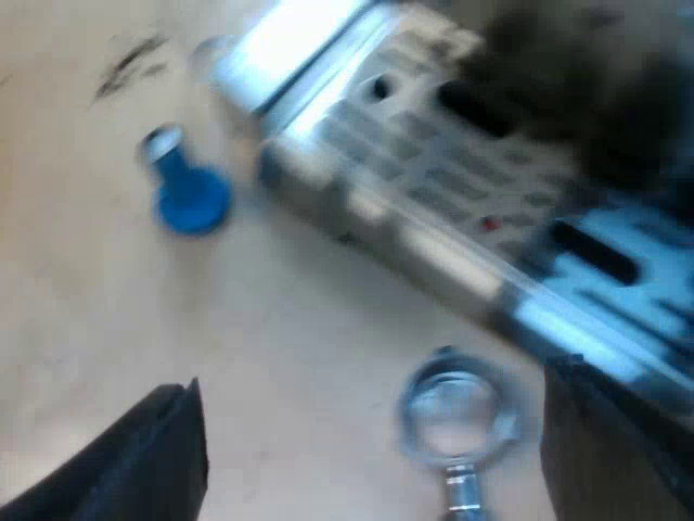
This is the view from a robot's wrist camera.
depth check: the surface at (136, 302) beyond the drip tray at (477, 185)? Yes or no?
yes
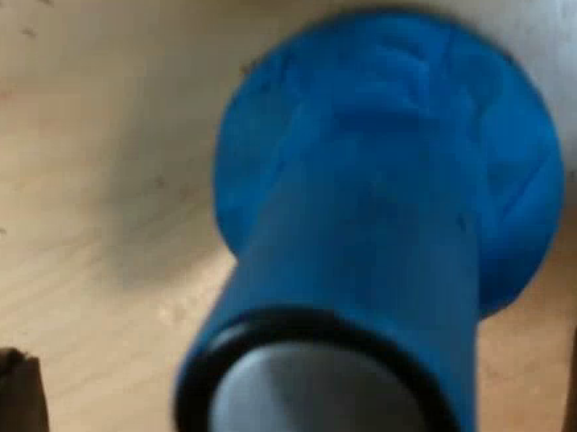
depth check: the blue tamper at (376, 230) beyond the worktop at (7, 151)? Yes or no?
no
